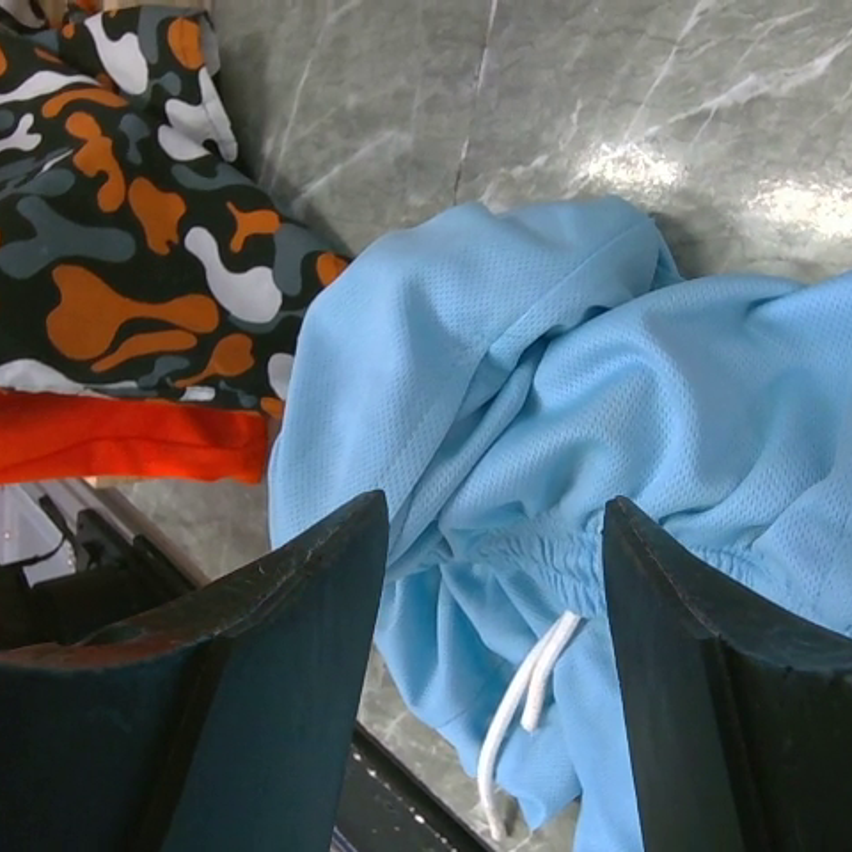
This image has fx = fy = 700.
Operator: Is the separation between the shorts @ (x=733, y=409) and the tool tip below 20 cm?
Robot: yes
